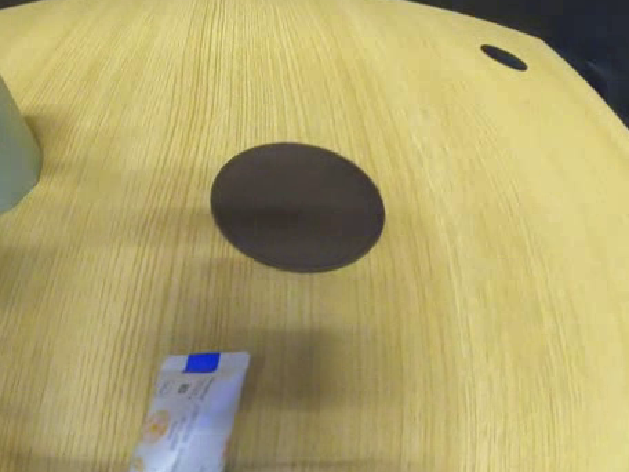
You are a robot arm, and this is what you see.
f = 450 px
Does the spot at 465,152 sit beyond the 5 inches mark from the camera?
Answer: Yes.
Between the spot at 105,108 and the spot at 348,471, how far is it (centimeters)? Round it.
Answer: 31
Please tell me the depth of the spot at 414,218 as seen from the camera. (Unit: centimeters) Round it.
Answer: 26
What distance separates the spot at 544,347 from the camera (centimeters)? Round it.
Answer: 22
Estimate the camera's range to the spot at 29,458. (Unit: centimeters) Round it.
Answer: 14
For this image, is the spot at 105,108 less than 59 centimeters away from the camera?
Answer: Yes.
